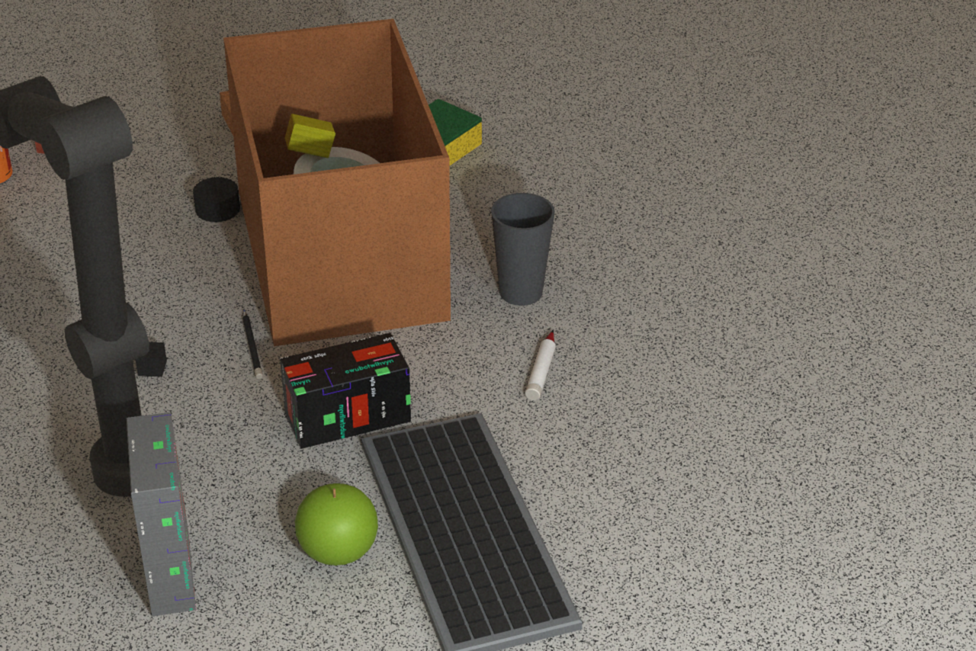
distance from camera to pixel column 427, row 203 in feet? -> 6.1
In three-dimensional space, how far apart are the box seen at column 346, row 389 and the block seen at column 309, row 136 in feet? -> 1.2
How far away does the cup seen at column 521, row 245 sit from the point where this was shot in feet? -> 6.3
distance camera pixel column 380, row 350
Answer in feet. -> 5.9
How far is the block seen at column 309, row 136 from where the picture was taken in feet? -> 6.5
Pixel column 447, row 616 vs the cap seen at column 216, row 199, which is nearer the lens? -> pixel column 447, row 616
